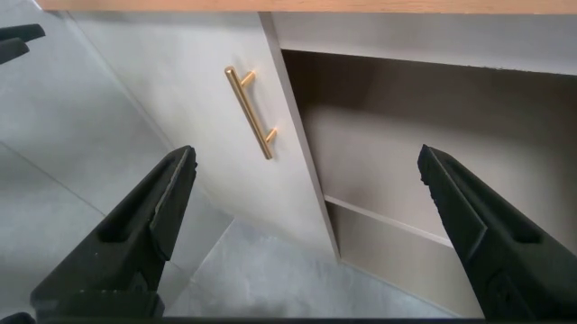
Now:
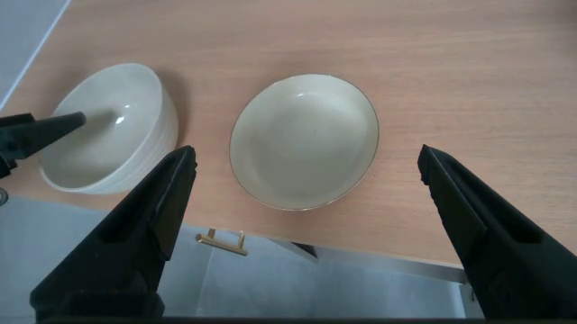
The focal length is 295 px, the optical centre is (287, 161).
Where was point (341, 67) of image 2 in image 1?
out of view
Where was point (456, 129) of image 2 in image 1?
out of view
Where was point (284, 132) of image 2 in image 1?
out of view
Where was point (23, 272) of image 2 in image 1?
[64, 131]
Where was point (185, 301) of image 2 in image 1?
[187, 264]
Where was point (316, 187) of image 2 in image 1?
out of view
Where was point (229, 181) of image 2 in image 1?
out of view
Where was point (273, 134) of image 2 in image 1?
out of view
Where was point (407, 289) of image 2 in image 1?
out of view
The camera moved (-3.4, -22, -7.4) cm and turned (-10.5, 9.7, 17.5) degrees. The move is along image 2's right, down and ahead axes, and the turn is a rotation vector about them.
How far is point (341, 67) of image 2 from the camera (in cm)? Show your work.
Match in image 1: out of view, so can't triangulate
Depth ≈ 33.4 cm
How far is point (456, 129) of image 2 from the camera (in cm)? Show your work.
Match in image 1: out of view, so can't triangulate
Depth ≈ 26.5 cm
